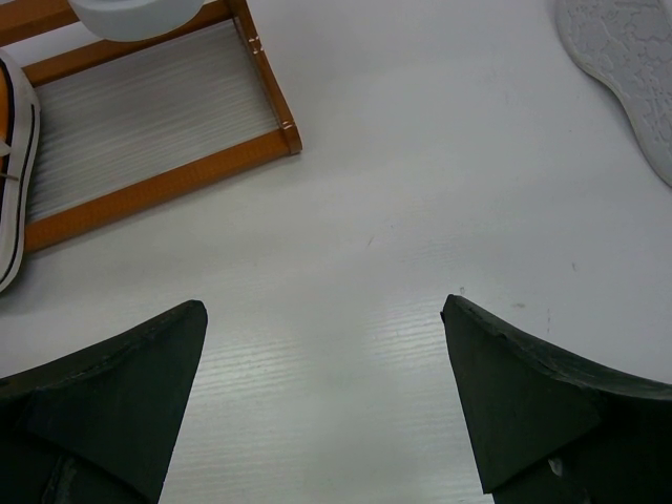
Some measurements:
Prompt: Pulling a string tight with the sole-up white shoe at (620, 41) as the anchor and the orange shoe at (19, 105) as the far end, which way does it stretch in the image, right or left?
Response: Left

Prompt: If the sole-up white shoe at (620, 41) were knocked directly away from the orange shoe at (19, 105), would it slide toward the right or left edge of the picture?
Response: Right

